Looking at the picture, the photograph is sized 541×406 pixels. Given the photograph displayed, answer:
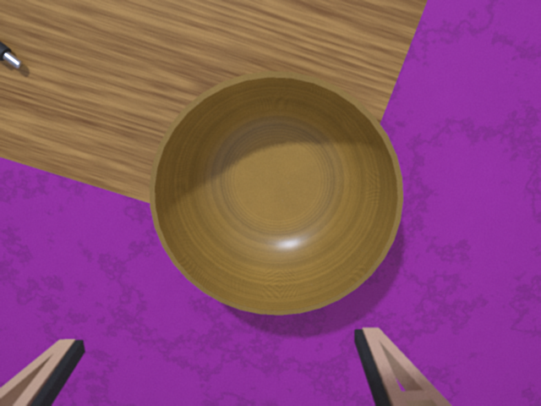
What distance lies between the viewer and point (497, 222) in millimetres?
295

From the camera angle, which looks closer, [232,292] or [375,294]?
[232,292]

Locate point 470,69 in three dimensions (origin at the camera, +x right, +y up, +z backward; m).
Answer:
(0.120, 0.080, -0.268)

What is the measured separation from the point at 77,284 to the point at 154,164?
0.454 feet

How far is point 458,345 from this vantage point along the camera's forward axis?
0.324m

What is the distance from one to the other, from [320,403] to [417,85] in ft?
0.796

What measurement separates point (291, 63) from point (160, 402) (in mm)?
271

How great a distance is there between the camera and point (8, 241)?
0.315 m

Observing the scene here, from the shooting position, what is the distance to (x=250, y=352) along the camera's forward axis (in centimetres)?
33.3

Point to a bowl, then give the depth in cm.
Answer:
(275, 193), 29.1 cm

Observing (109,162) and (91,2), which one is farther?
(109,162)

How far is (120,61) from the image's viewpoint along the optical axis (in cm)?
27.5

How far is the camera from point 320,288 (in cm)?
27.1

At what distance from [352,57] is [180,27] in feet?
0.345

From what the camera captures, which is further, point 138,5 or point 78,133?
point 78,133

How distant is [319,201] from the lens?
29.1 centimetres

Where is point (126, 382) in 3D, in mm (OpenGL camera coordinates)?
(-112, -139, -346)

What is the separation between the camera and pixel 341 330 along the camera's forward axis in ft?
1.064
